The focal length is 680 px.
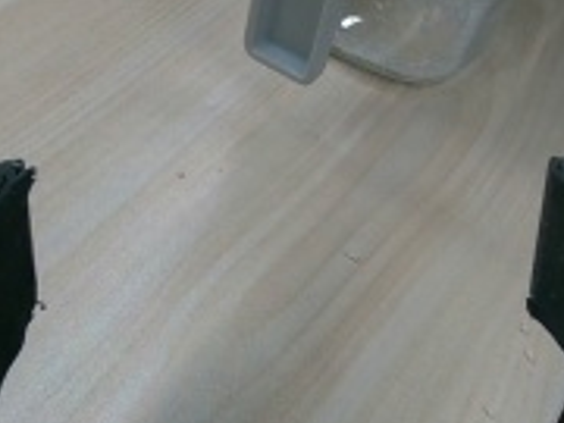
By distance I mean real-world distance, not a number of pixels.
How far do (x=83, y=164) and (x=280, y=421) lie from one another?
0.082 m

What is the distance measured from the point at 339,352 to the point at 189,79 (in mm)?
91

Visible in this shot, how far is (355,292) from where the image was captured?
167 millimetres

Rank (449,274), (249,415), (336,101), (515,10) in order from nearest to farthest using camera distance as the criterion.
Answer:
(249,415)
(449,274)
(336,101)
(515,10)

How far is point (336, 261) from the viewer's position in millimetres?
171

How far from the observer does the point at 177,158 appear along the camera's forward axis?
0.597ft

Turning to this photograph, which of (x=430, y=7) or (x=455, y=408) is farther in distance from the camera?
(x=430, y=7)

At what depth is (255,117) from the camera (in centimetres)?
19.4

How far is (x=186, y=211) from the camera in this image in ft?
0.568

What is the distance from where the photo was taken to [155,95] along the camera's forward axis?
194 millimetres

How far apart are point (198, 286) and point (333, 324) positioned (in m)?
0.032

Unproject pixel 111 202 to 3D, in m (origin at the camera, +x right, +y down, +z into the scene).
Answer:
(-0.044, -0.002, 0.171)

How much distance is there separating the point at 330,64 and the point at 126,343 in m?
0.108

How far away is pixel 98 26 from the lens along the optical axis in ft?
0.678

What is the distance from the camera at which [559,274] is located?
9.6 cm

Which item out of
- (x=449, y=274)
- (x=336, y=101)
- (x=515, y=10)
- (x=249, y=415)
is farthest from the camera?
(x=515, y=10)

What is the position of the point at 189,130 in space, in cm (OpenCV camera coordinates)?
(-2.6, -2.3, 18.8)

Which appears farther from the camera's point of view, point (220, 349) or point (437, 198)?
point (437, 198)

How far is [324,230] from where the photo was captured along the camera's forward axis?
0.176m

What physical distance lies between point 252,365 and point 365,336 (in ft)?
0.089

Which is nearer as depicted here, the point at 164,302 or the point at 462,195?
the point at 164,302

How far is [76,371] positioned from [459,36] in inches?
5.29

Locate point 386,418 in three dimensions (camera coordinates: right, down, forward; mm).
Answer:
(22, 44, 151)
